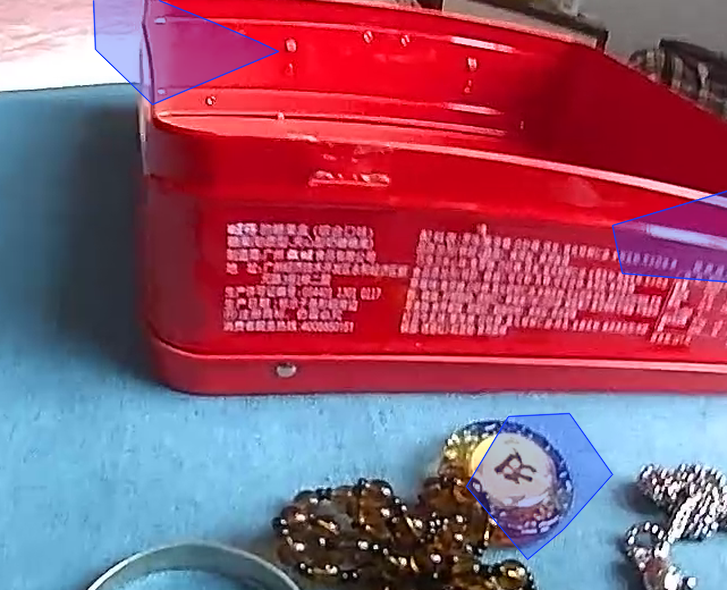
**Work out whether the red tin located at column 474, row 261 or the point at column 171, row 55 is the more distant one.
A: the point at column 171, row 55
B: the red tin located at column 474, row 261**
A

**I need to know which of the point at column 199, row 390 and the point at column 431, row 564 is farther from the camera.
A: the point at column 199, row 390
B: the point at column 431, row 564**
A

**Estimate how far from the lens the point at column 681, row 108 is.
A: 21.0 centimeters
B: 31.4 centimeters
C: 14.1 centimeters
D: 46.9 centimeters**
B

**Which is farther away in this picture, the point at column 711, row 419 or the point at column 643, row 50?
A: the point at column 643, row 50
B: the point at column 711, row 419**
A

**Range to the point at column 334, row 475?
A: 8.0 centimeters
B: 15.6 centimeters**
B

